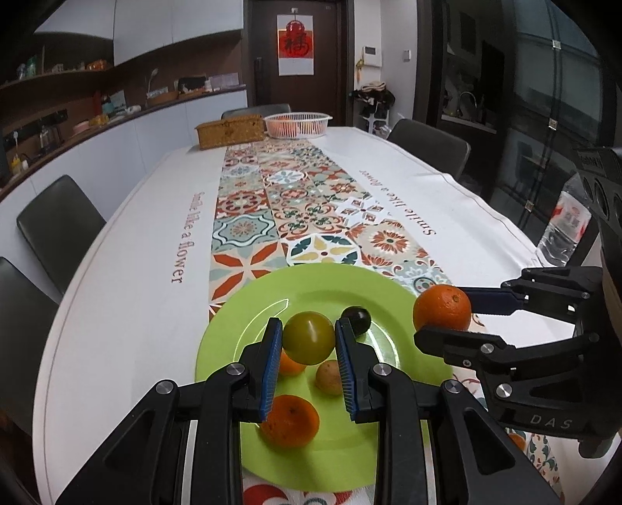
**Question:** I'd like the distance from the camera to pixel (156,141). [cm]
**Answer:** 134.8cm.

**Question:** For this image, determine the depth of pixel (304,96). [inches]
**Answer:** 72.3in.

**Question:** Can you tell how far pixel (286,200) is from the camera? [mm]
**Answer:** 416mm.

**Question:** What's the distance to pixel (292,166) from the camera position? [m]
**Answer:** 0.551m.

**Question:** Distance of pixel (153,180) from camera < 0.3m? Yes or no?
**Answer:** No.

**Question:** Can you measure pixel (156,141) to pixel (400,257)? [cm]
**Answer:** 186.8cm.

